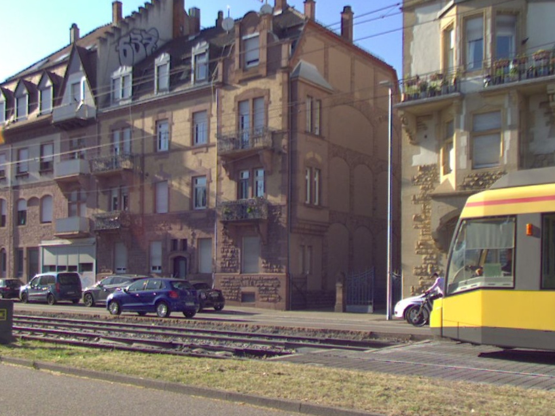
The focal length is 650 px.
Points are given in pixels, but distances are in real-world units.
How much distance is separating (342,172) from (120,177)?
1277cm

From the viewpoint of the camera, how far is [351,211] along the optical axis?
37.0 m

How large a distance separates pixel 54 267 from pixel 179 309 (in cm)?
2324

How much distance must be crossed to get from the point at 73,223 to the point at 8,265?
29.5ft

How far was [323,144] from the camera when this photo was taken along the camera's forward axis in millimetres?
34191

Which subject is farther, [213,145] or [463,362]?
[213,145]

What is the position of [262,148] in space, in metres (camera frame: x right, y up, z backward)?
(-0.80, 2.77, -31.82)

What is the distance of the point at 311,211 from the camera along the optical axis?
3286 centimetres

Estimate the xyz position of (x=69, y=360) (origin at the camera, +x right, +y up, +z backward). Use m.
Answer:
(-3.16, -2.24, -9.54)

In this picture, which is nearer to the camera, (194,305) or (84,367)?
(84,367)

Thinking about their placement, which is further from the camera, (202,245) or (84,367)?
(202,245)

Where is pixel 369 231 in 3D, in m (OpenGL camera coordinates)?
(5.25, -1.39, -38.56)

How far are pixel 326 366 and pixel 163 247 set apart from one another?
28.1 m

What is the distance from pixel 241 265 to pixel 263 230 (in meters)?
2.34

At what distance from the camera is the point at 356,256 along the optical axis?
37.2 meters

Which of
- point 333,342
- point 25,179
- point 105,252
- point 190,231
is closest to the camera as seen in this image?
point 333,342

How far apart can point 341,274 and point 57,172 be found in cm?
2175

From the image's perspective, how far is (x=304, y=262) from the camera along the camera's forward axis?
3290 centimetres

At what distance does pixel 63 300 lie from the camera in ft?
114

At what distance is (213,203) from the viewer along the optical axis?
3475 centimetres

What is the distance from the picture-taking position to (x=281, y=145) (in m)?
32.2

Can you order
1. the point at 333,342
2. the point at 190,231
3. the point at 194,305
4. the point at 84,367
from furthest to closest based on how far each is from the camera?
the point at 190,231 > the point at 194,305 > the point at 333,342 > the point at 84,367

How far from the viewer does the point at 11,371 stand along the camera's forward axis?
9.26 metres
